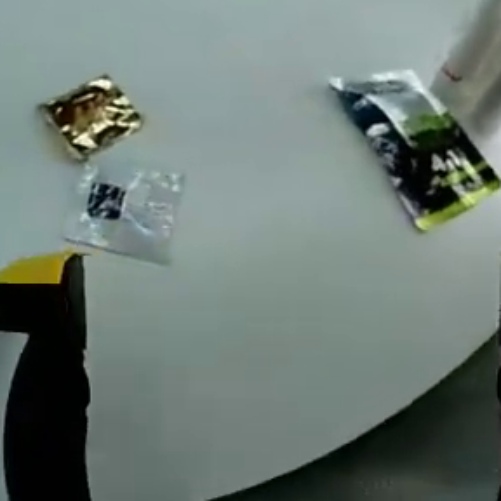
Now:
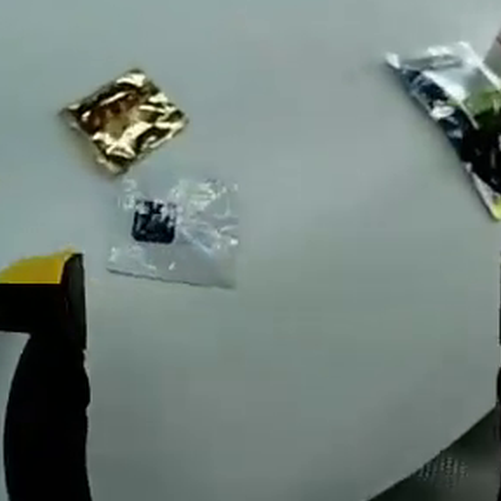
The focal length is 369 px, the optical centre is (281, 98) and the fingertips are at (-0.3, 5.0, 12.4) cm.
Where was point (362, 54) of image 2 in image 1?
[310, 77]
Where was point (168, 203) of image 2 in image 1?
[119, 187]
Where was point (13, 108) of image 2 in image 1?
out of view
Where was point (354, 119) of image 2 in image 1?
[292, 132]
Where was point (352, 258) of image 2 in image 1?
[276, 251]
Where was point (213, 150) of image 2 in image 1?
[166, 149]
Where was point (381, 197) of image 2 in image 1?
[309, 202]
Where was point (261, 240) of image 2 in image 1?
[202, 230]
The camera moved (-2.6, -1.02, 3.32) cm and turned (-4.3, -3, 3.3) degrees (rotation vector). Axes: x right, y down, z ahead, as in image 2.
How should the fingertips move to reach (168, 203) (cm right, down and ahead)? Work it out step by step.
Match in image 1: (119, 187)
Lens distortion: too large to triangulate
Depth by eye ≈ 18.3 cm
Right of the camera ≈ -5.9 cm
Down from the camera ≈ 5.6 cm
From the fingertips = (right, down, depth) - fingertips = (-5.9, 5.6, 18.3) - (-0.3, 5.0, 12.4) = (-5.6, 0.6, 5.9) cm
Between the fingers? no
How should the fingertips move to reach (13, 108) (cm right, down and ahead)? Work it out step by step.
Match in image 1: out of view, so can't triangulate
Depth by eye ≈ 19.7 cm
Right of the camera ≈ -17.8 cm
Down from the camera ≈ 0.7 cm
From the fingertips = (right, down, depth) - fingertips = (-17.8, 0.7, 19.7) - (-0.3, 5.0, 12.4) = (-17.5, -4.3, 7.3) cm
Between the fingers? no
